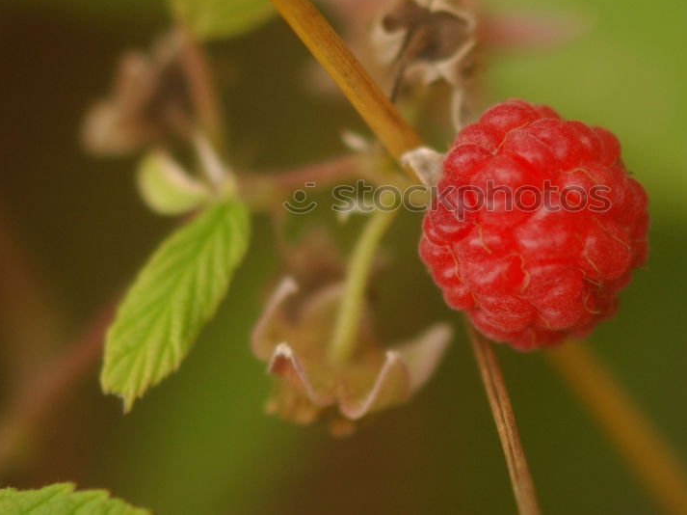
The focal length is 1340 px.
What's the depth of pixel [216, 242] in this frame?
8.7 centimeters.
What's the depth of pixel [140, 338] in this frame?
8.5 centimeters.
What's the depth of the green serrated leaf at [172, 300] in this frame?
8.6 centimeters.
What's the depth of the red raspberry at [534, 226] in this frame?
7.7 centimeters.
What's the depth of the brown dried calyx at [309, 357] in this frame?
8.9 centimeters.
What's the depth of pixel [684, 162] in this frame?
13.3 centimeters.
